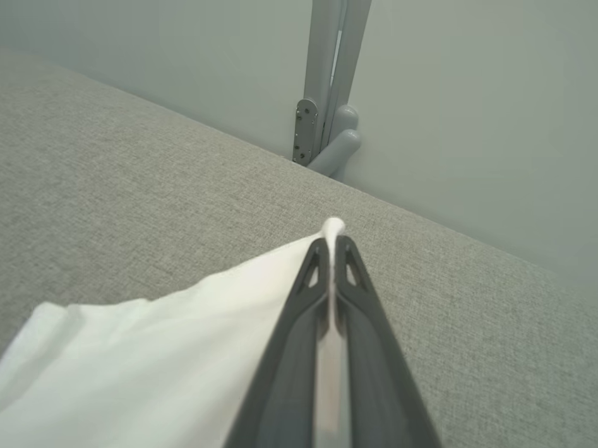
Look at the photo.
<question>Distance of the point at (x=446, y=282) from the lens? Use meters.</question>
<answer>0.177</answer>
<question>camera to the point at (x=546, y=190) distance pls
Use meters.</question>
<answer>0.421</answer>
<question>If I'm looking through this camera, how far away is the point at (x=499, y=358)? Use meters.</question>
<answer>0.148</answer>
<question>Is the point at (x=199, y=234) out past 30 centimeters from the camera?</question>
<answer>no</answer>
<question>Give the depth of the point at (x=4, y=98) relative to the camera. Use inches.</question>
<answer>9.4</answer>
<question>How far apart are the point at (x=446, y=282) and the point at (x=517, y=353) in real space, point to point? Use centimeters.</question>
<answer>4.9</answer>
